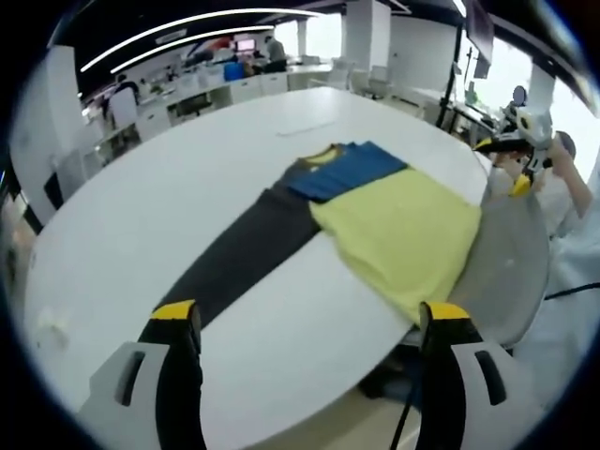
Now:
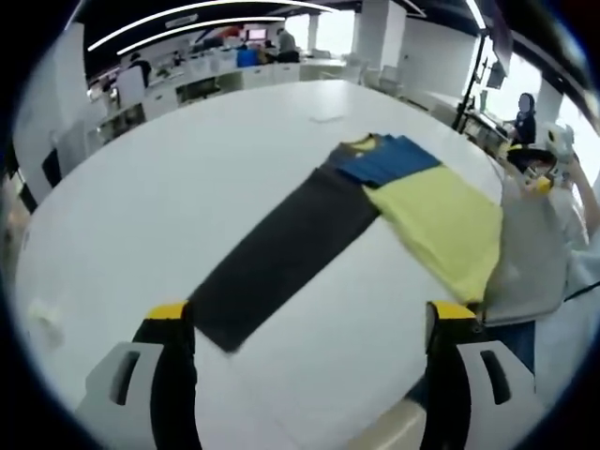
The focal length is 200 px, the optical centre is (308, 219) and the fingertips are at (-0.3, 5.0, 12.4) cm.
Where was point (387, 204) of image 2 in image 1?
[327, 221]
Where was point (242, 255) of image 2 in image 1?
[199, 269]
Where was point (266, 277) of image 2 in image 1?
[215, 287]
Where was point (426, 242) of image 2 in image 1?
[367, 255]
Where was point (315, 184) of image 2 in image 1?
[263, 204]
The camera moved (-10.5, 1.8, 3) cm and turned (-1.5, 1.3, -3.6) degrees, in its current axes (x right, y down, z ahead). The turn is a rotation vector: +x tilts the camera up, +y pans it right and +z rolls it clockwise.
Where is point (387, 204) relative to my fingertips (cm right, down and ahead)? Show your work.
Match in image 1: (327, 221)
Lens distortion: too large to triangulate
Depth by eye ~ 32.2 cm
Right of the camera ~ 13.6 cm
Down from the camera ~ -2.6 cm
Offset = (right, down, depth) - fingertips = (13.6, -2.6, 32.2) - (-0.3, 5.0, 12.4) = (13.9, -7.6, 19.8) cm
Between the fingers? no
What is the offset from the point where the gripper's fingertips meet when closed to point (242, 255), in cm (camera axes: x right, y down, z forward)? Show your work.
Match in image 1: (199, 269)
Lens distortion: too large to triangulate
Depth by eye ~ 25.1 cm
Right of the camera ~ -8.7 cm
Down from the camera ~ 4.7 cm
Offset = (right, down, depth) - fingertips = (-8.7, 4.7, 25.1) - (-0.3, 5.0, 12.4) = (-8.4, -0.3, 12.7) cm
Between the fingers? no
